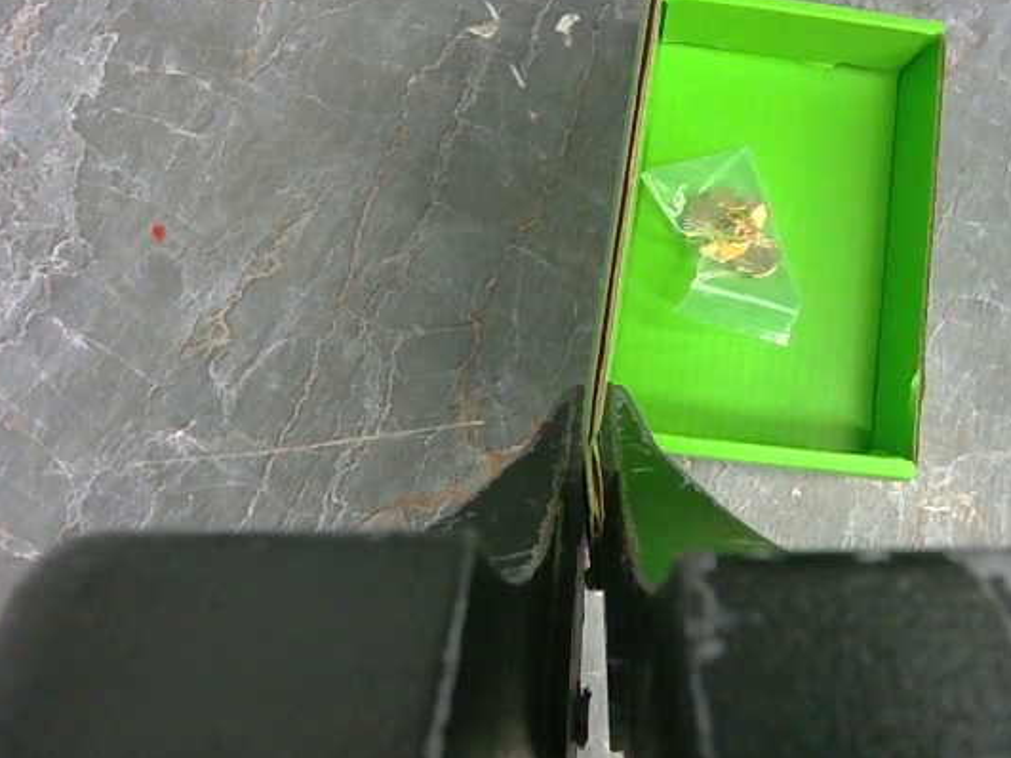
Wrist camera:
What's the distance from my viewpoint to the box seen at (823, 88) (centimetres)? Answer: ~22.9 centimetres.
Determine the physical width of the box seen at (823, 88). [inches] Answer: ~3.3 inches.
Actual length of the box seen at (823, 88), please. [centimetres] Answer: ~12.5 centimetres.
